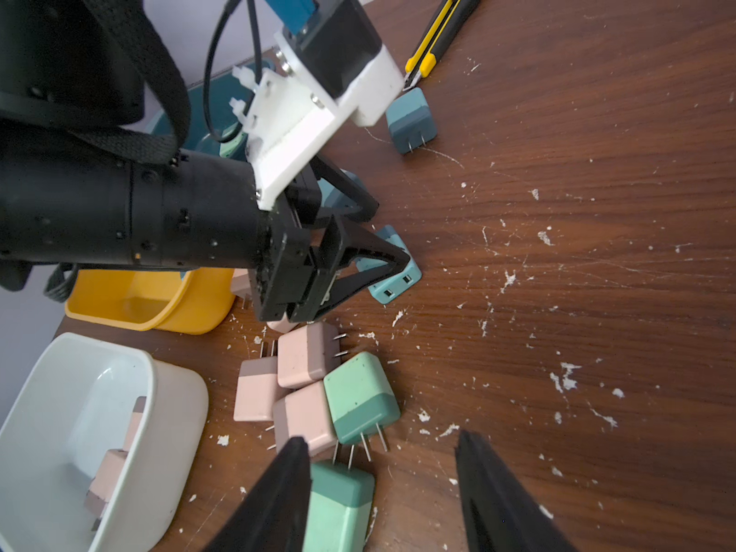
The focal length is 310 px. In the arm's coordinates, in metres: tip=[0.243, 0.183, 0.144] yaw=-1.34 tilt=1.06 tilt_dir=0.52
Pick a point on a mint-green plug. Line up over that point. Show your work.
Mint-green plug: pixel (338, 510)
Going straight down, the gripper lands at: (467, 464)
Offset right in the image ≈ -0.076 m
Offset up in the image ≈ -0.024 m
Image right, in the arm's axes = (cos(yaw), sin(yaw)) = (cos(-1.34), sin(-1.34)) = (0.229, -0.973)
Image up, in the arm's axes = (-sin(yaw), cos(yaw)) = (0.973, 0.229)
Move = offset right × image right + offset up × image up = -0.076 × (0.229, -0.973) + (-0.024) × (0.973, 0.229) = (-0.041, 0.068) m
Target = tip + move = (0.243, 0.183) + (-0.041, 0.068) = (0.202, 0.251) m
Length of the move = √((-0.041)² + 0.068²) = 0.079 m
Lined up to begin with (within 0.02 m)? 0.079 ≥ 0.02, so no
